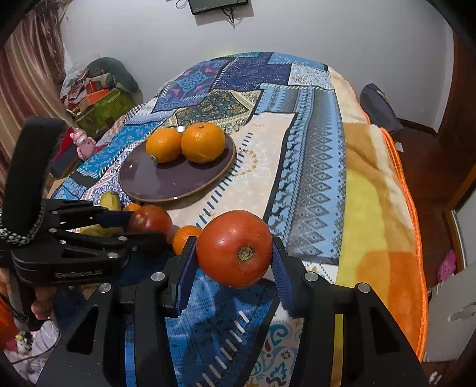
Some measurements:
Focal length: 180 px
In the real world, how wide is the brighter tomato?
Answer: 0.044 metres
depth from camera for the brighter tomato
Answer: 0.092 metres
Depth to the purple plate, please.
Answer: 0.261 metres
